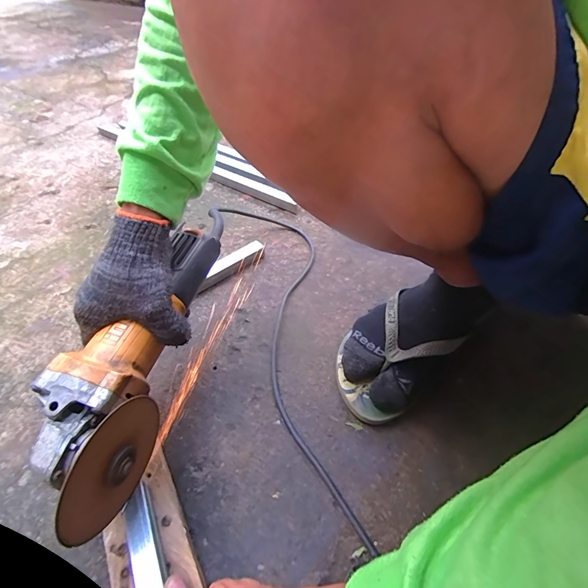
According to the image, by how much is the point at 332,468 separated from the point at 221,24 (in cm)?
34.6

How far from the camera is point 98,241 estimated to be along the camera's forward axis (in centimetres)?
57.7

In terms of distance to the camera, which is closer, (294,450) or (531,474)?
(531,474)

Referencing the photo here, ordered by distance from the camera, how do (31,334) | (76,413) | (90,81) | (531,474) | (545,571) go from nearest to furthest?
(545,571) → (531,474) → (76,413) → (31,334) → (90,81)

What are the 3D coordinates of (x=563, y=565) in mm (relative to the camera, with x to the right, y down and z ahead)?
(106, 107, 136)

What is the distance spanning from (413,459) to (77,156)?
0.890m

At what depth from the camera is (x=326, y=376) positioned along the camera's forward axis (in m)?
0.402

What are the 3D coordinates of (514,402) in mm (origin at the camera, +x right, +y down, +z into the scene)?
(240, 118, 375)

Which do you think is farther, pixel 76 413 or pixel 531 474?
pixel 76 413

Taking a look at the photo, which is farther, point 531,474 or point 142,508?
point 142,508

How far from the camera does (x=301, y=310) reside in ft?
1.544

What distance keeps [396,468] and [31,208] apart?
0.748 meters

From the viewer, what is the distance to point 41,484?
332mm

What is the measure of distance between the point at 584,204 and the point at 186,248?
32.3 cm

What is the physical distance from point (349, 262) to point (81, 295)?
359 millimetres

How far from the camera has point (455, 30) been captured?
0.109 metres

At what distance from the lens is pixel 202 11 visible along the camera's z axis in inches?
4.33

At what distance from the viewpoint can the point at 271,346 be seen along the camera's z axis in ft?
1.408

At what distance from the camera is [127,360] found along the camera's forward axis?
0.956 feet

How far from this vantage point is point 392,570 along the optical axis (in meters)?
0.192

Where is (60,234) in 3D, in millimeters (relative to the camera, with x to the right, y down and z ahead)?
(-403, -102, 595)

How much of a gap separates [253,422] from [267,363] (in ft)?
0.233

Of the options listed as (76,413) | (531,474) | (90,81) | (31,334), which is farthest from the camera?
(90,81)
